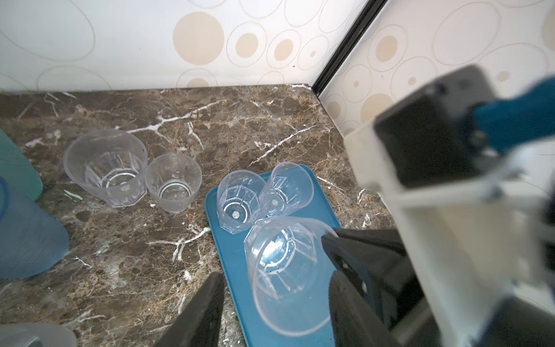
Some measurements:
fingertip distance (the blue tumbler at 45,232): 273 mm
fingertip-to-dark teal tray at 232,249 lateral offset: 75 mm left
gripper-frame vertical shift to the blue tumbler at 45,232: 60 mm down
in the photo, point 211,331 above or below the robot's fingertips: below
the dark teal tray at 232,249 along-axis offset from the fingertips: 185 mm
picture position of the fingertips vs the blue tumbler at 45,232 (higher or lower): lower
